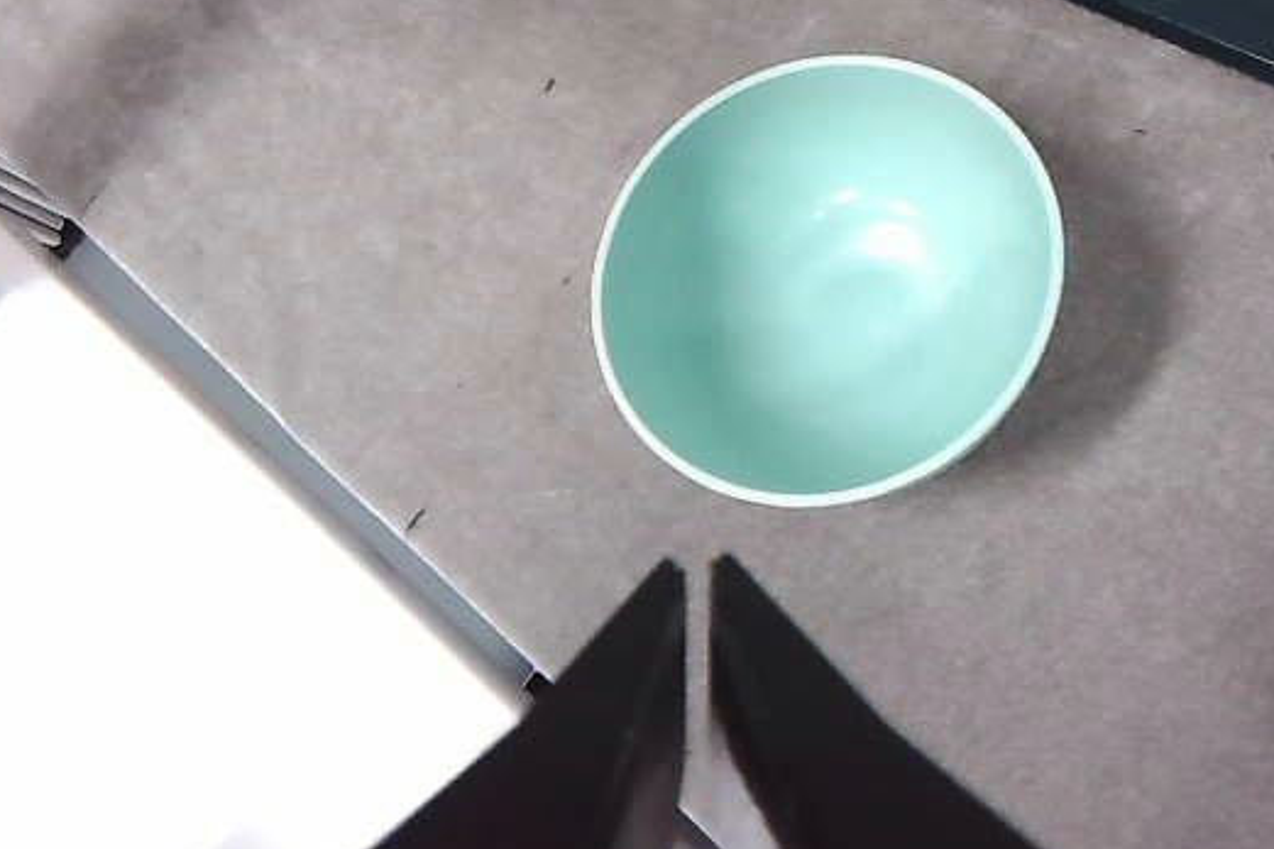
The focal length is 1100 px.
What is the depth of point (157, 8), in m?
0.483
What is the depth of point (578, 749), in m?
0.082
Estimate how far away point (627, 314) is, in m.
0.294
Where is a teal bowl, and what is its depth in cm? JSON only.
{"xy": [827, 285], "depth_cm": 32.8}
